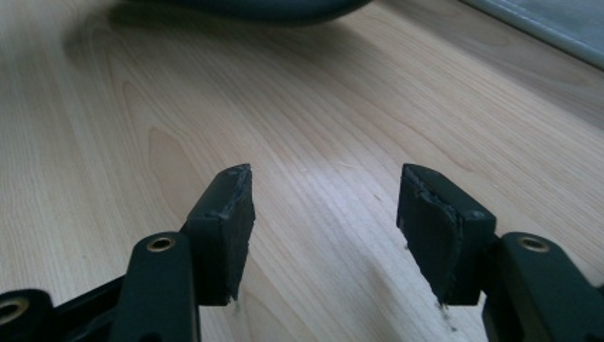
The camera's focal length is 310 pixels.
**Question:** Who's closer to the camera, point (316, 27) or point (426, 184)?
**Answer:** point (426, 184)

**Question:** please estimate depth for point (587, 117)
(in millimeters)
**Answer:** 168 mm

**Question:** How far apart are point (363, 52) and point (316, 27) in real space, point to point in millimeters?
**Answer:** 46 mm

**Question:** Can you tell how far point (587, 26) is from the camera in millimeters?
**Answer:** 192 mm

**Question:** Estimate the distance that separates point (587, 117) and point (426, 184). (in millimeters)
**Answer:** 149 mm

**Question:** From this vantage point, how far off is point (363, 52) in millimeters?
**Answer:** 215 mm

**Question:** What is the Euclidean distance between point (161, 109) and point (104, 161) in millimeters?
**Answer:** 50 mm

